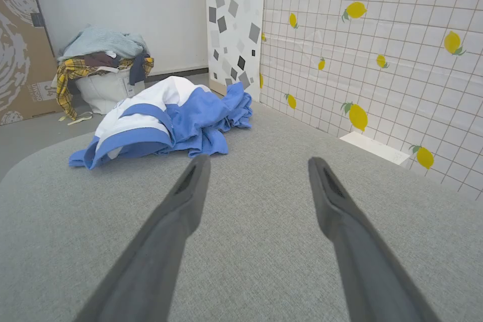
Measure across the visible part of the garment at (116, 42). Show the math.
Real size ~ 36.8 cm
Opposite edges: (69, 44), (143, 41)
Size in pixels = sqrt((143 - 69)**2 + (44 - 41)**2) = 74 px
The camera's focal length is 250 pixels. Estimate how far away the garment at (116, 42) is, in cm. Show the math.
Depth = focal length * real size / size in pixels = 250 * 36.8 / 74 = 124.3 cm
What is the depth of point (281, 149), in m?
0.408
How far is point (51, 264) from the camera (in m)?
0.243
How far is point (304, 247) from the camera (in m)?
0.244
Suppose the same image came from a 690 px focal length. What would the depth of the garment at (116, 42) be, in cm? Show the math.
Depth = focal length * real size / size in pixels = 690 * 36.8 / 74 = 343.1 cm
